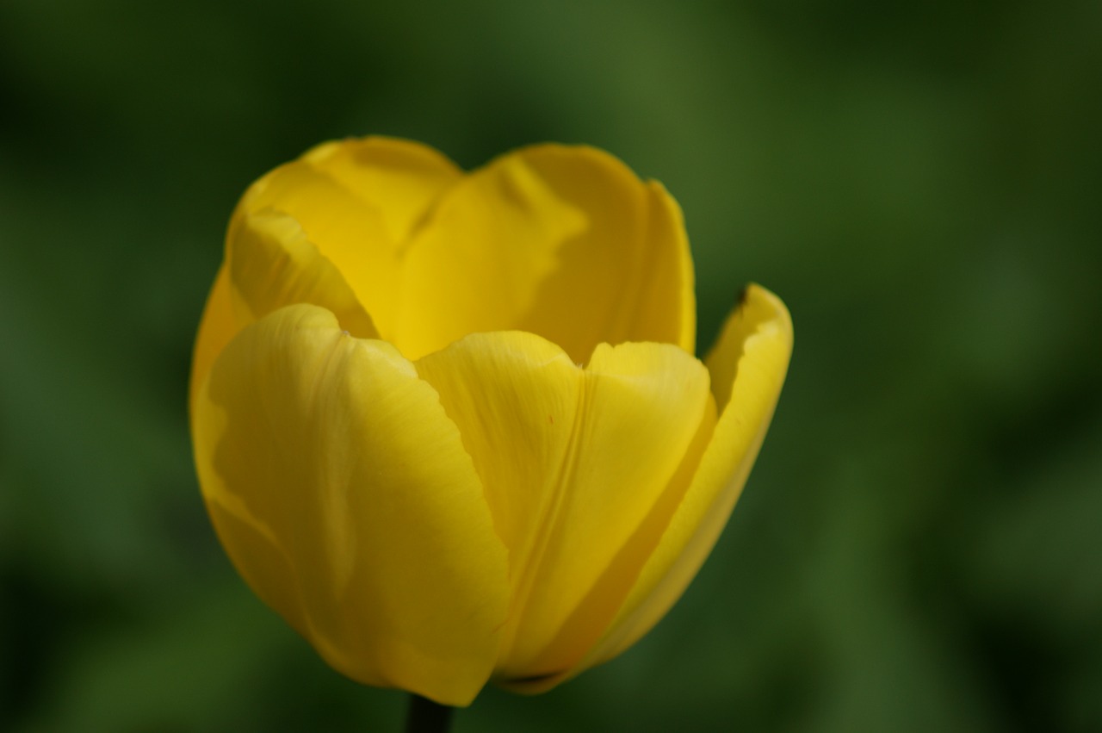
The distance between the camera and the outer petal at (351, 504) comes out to 7.0in.
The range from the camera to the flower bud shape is 7.1in.
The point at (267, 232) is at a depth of 7.4in.
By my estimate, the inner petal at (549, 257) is 8.8in from the camera.
